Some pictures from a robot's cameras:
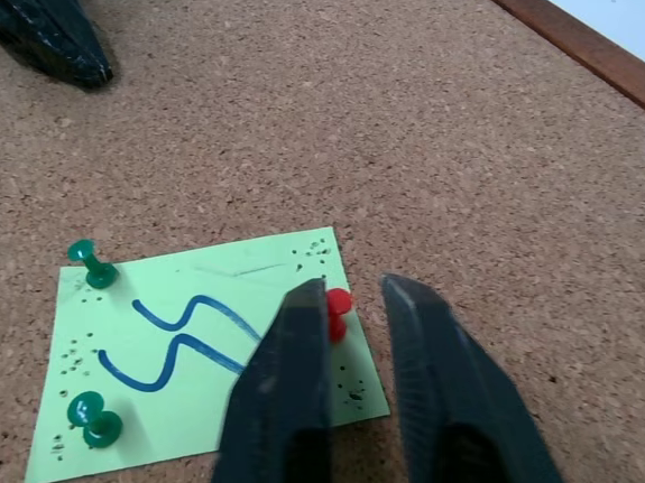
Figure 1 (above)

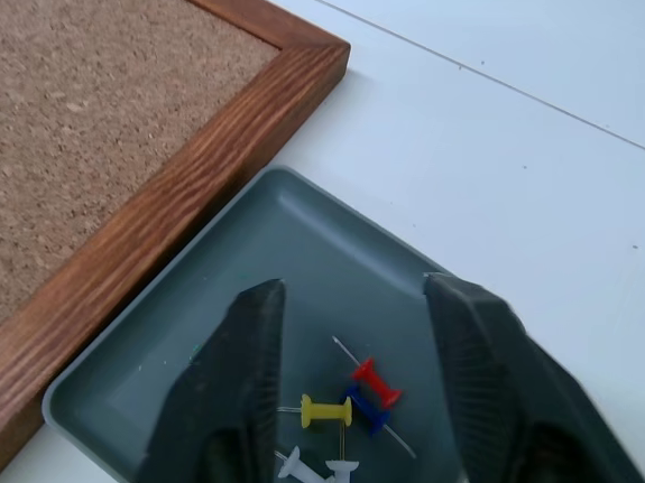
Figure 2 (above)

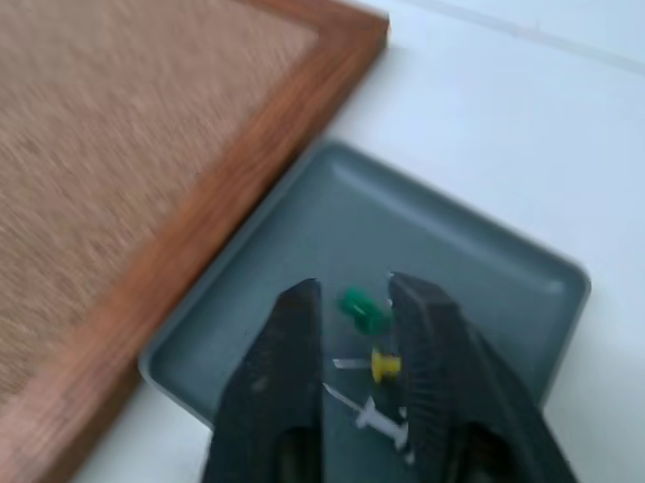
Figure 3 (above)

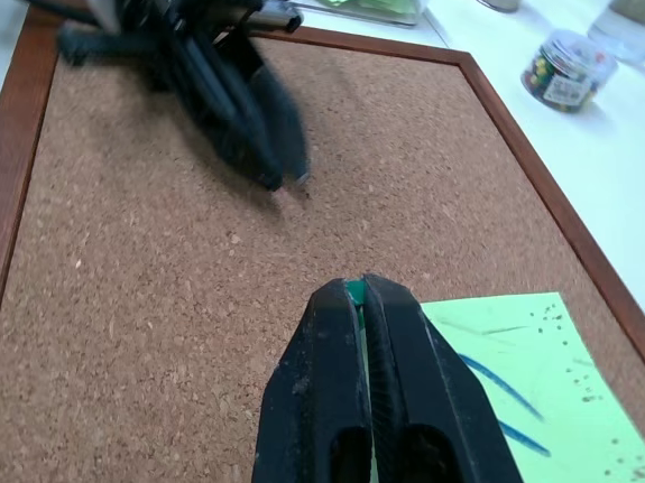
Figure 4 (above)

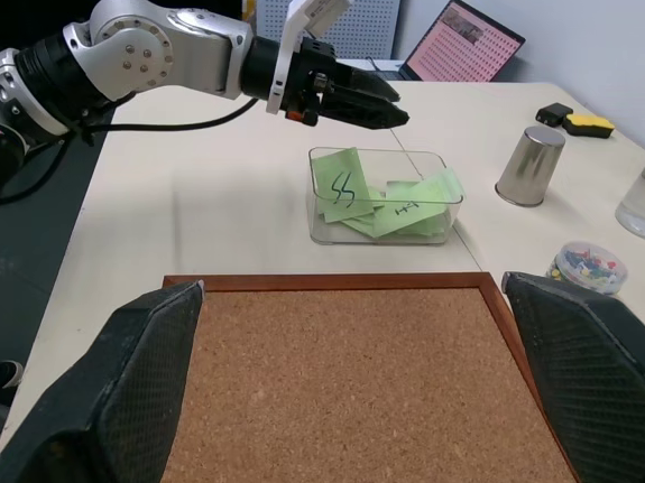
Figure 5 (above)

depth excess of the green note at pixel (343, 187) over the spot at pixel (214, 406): 15.6 centimeters
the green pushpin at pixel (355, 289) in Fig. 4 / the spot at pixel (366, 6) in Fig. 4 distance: 34.0 centimeters
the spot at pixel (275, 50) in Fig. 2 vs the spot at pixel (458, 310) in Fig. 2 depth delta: 8.3 centimeters
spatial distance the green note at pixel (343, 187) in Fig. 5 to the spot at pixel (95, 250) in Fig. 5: 24.7 centimeters
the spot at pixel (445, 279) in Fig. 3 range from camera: 13.3 centimeters
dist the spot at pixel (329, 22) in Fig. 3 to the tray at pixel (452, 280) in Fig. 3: 10.8 centimeters
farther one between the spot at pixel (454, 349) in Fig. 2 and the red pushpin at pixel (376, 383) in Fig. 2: the red pushpin at pixel (376, 383) in Fig. 2
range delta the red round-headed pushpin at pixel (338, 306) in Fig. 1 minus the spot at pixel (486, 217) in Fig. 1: -3.0 centimeters
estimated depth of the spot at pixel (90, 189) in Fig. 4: 17.3 centimeters
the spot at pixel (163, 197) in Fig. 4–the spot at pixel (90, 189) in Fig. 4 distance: 2.8 centimeters
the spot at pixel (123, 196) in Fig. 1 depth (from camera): 13.2 centimeters
